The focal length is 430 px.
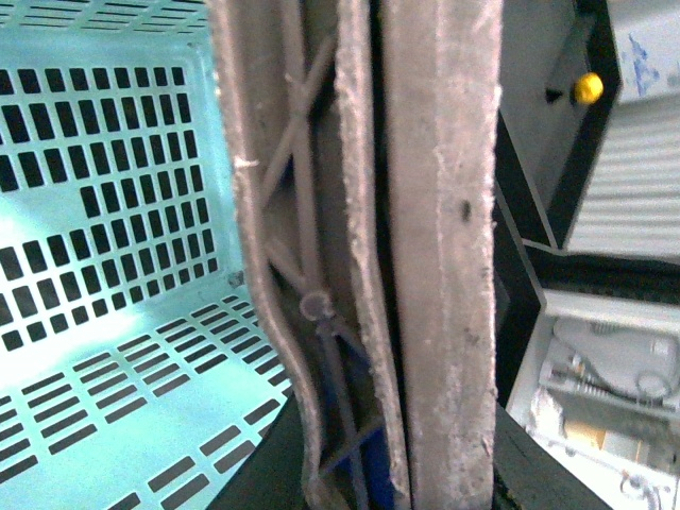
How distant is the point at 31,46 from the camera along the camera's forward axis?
241 mm

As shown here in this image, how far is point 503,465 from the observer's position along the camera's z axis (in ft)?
0.23

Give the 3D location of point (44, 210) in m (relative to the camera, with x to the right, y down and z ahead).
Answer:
(-0.188, -0.031, 0.267)

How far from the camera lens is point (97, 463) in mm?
227

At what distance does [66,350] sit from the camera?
0.961ft

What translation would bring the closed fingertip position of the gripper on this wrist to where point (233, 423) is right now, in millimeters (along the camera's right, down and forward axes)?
(-72, 76, 150)

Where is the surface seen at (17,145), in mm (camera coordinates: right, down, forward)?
(-194, -69, 252)

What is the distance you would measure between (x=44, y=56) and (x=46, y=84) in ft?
0.05

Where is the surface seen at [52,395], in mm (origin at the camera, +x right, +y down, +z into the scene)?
(-186, 88, 272)

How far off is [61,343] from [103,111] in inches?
6.33

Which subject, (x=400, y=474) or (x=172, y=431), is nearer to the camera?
(x=400, y=474)

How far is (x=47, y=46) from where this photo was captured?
0.24 metres

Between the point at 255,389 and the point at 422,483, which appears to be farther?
the point at 255,389

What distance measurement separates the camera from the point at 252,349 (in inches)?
12.23

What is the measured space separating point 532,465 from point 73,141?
1.005ft

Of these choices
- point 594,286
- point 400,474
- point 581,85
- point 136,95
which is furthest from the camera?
point 581,85

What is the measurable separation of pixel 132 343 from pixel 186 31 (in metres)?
0.22

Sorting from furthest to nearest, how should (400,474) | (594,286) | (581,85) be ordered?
(581,85)
(594,286)
(400,474)

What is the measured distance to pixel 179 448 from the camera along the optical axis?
0.23m

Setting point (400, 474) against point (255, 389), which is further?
point (255, 389)

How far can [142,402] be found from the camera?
0.876 feet

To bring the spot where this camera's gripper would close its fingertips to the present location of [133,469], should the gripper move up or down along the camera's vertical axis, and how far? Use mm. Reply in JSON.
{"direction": "down", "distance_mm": 91}

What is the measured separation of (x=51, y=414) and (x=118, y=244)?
4.62 inches

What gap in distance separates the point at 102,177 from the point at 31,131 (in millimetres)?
47

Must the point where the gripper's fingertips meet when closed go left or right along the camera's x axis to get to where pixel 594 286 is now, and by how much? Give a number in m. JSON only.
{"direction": "right", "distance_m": 0.507}

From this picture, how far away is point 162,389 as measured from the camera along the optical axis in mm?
276

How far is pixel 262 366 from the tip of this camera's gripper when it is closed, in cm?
21.0
